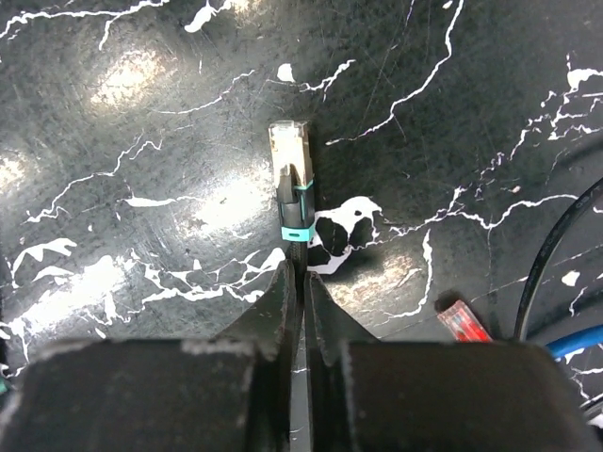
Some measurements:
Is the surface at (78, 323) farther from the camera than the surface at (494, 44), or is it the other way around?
surface at (78, 323)
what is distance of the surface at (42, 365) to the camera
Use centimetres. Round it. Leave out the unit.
3
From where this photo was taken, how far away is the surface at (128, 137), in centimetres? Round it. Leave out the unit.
14
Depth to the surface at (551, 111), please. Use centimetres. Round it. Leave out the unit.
12
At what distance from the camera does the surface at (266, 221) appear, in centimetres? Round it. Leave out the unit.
15
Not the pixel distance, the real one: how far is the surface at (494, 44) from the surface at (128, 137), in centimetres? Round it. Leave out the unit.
13
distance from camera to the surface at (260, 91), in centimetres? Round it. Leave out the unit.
13
